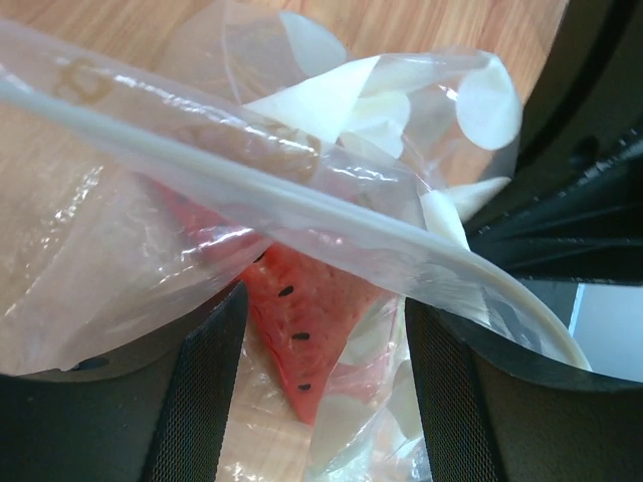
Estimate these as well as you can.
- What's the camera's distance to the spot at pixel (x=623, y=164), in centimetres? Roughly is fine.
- 10 centimetres
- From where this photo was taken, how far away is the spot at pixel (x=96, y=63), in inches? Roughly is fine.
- 5 inches
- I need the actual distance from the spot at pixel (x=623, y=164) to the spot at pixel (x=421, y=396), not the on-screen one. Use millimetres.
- 86 millimetres
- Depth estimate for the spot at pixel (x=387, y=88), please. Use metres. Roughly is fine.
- 0.11 metres
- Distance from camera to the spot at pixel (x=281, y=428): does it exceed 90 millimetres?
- yes
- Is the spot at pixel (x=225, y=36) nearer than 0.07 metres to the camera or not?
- no
